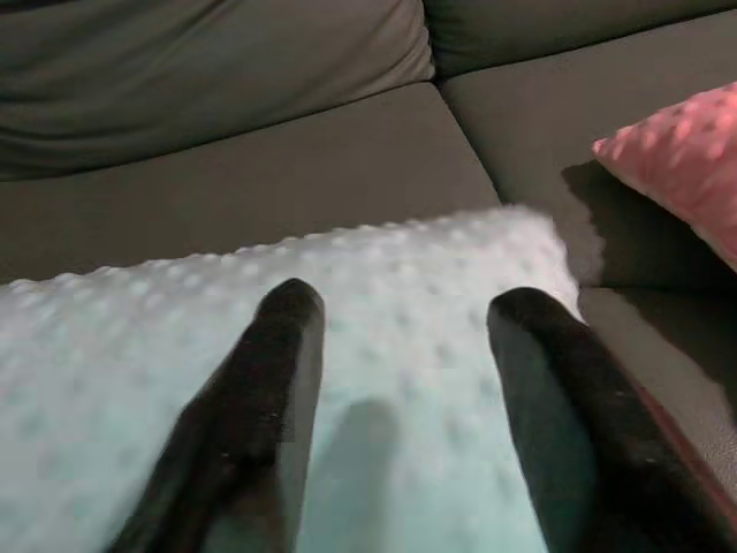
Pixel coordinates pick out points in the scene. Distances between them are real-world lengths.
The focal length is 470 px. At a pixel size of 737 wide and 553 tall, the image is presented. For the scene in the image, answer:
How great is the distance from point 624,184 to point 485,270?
0.684ft

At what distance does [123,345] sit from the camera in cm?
16.3

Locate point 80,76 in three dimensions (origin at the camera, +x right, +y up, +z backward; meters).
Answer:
(-0.252, 0.171, -0.402)

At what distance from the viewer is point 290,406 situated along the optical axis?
0.064 m

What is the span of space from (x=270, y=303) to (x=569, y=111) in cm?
38.6

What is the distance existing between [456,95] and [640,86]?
157 millimetres

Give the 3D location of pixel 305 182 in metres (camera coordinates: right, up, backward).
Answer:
(-0.052, 0.073, -0.377)

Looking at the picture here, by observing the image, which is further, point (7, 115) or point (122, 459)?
point (7, 115)

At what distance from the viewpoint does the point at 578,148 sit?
0.362 meters

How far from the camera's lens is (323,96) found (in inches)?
18.00

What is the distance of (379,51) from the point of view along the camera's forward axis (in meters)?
0.457

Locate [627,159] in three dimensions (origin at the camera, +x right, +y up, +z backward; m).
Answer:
(0.177, 0.079, -0.320)

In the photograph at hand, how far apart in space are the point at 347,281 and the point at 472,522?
3.43 inches

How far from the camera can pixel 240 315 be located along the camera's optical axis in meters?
0.166

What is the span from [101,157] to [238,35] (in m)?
0.174

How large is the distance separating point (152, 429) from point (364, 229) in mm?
113

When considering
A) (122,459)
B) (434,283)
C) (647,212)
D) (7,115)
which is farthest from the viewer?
(7,115)

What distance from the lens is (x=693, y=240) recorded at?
0.295m

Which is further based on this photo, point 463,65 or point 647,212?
point 463,65

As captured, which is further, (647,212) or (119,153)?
(119,153)

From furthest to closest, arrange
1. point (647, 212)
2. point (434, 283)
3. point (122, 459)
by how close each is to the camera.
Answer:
1. point (647, 212)
2. point (434, 283)
3. point (122, 459)

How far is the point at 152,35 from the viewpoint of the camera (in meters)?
0.395

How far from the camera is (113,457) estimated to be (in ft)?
0.452
